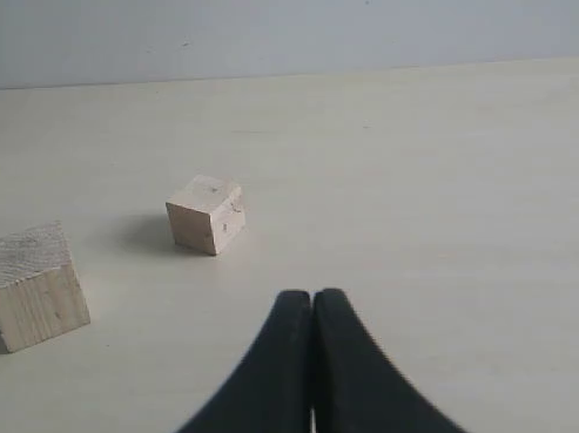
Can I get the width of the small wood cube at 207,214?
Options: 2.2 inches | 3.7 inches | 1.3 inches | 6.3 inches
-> 2.2 inches
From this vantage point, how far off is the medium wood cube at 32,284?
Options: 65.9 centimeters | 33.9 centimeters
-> 33.9 centimeters
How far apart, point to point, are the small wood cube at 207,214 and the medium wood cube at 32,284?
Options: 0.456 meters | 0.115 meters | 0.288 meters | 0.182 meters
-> 0.115 meters
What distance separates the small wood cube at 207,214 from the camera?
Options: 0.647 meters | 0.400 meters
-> 0.400 meters
